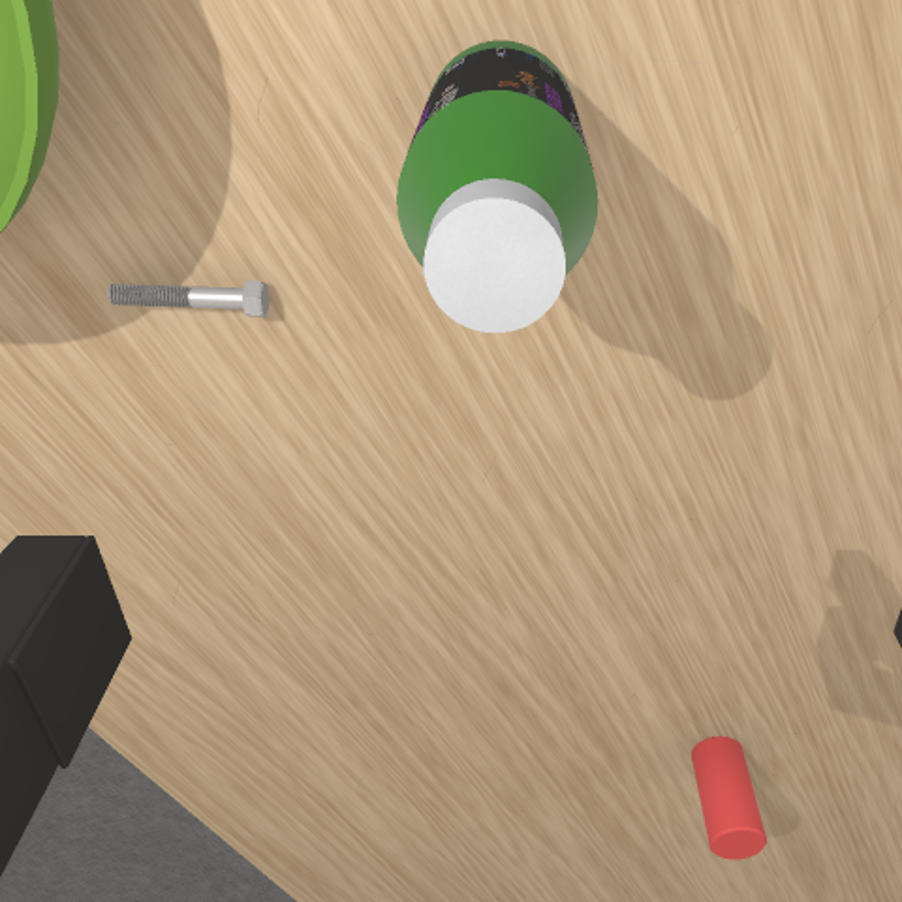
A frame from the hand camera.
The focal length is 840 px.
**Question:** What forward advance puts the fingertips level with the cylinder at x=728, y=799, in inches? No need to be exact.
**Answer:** The forward distance from the fingertips along the tool axis to the cylinder at x=728, y=799 is 8 inches.

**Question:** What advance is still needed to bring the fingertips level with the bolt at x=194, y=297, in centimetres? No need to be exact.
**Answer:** The forward distance from the fingertips along the tool axis to the bolt at x=194, y=297 is 23 centimetres.

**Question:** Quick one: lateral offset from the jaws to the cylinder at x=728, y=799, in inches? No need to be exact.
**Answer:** The sideways correction needed to align the end effector with the cylinder at x=728, y=799 is 4 inches right.

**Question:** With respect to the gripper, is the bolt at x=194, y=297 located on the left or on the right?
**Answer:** Measured against the claw, the bolt at x=194, y=297 lies left.

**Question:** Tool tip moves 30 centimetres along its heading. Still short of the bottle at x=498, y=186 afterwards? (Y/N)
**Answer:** N

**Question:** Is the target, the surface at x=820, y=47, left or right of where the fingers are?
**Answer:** The side of the gripper that the surface at x=820, y=47 is on is the right.

